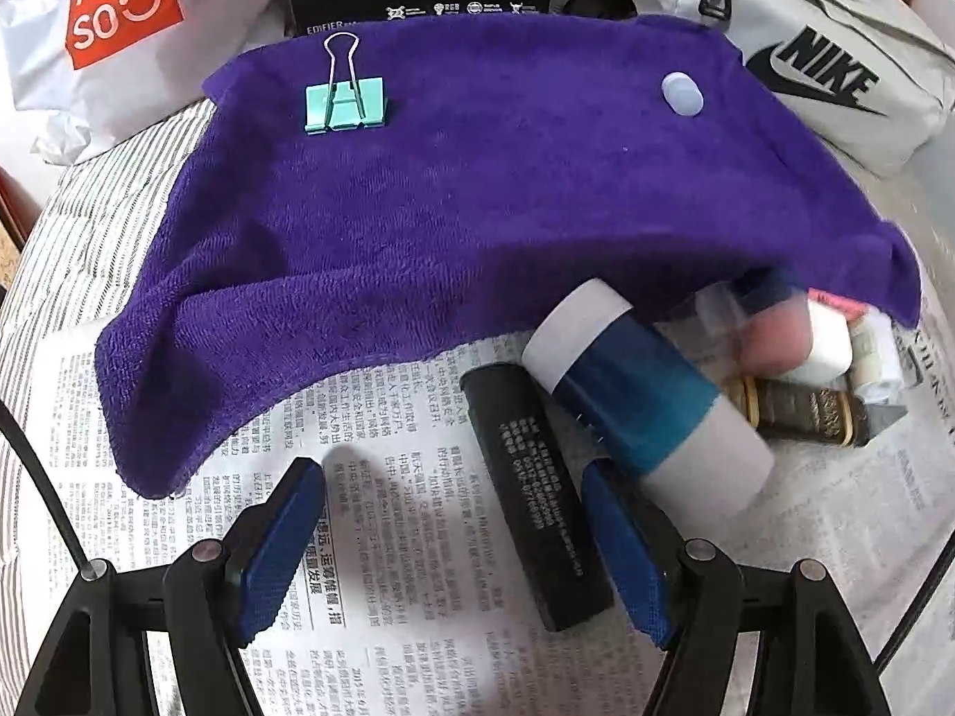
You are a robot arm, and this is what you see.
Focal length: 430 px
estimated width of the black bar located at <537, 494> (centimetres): 2.1
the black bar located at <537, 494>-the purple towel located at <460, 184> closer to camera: black bar
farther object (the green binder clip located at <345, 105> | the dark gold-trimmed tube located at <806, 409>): green binder clip
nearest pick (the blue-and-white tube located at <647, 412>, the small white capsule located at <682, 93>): blue-and-white tube
